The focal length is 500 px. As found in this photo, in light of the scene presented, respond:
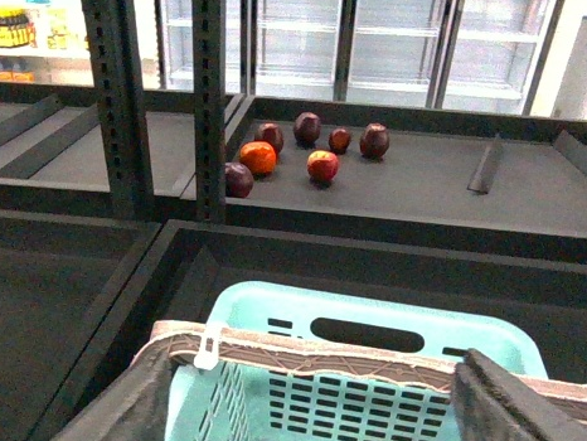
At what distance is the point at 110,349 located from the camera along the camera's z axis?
0.56 meters

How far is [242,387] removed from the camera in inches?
19.05

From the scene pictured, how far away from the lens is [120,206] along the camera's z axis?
2.790 feet

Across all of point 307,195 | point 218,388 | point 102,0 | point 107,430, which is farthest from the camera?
point 307,195

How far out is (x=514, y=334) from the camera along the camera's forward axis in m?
0.43

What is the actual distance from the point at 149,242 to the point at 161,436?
722mm

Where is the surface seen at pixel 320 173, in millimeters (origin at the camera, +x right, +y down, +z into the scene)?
(65, -114, 1249)

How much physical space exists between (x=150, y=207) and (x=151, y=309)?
9.94 inches

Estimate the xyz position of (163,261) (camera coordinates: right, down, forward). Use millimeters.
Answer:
(-196, 62, 743)

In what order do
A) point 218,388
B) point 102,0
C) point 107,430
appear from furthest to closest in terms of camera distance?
point 102,0 → point 218,388 → point 107,430

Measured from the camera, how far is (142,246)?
0.77 meters

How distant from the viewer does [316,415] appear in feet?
1.73

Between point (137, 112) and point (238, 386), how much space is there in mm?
507

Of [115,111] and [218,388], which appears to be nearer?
[218,388]

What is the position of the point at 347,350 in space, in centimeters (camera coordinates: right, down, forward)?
(2.7, 6.6, 25.1)

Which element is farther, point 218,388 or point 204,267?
point 204,267

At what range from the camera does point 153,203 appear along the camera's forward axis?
0.90 m

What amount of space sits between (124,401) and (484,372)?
2.46 inches

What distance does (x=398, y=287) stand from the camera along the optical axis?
0.84 m

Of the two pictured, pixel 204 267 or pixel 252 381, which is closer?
pixel 252 381

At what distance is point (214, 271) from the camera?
82.8 cm

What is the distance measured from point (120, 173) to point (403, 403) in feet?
1.88

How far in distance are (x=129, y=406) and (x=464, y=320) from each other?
0.41 meters
